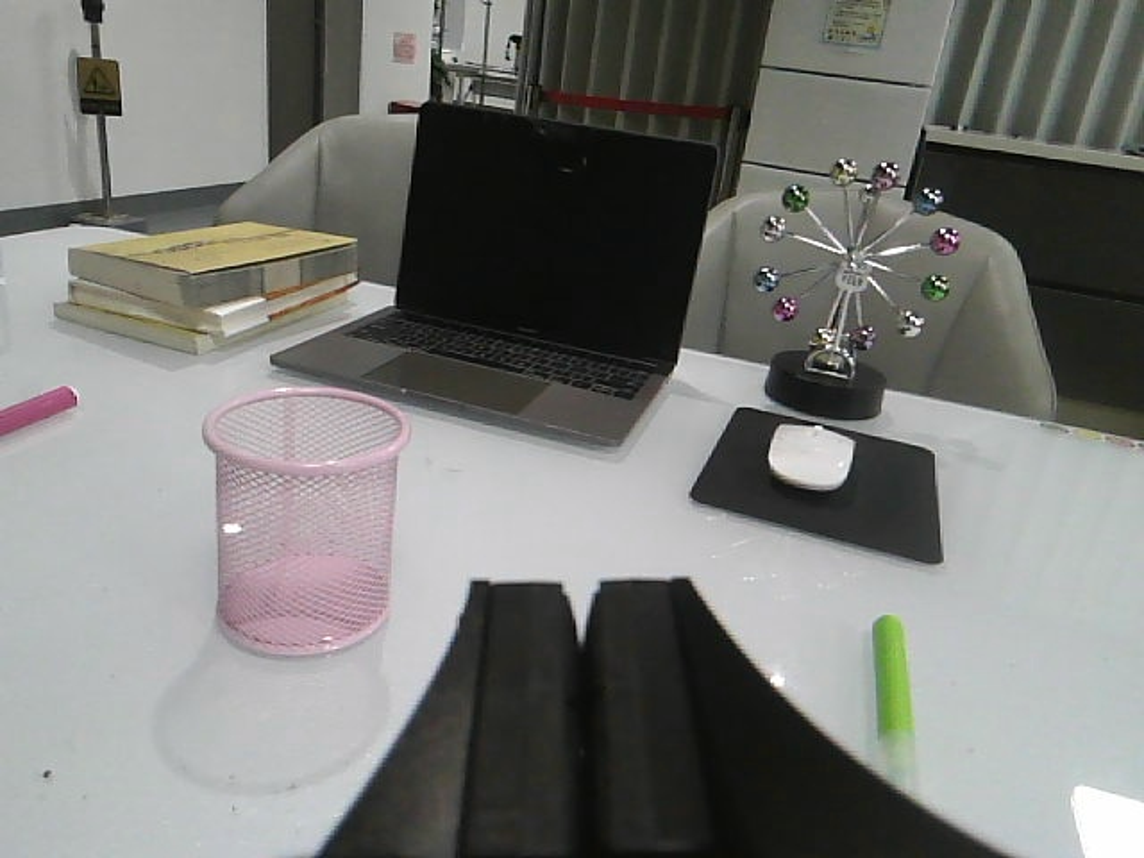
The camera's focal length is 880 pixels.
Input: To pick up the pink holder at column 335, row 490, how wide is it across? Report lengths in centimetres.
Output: About 8 centimetres, judging by the image.
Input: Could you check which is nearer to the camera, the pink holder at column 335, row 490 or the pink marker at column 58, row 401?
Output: The nearer one is the pink holder.
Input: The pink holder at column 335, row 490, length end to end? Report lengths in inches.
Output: Approximately 5 inches.
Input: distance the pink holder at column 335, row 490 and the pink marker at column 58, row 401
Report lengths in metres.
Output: Around 0.33 metres.
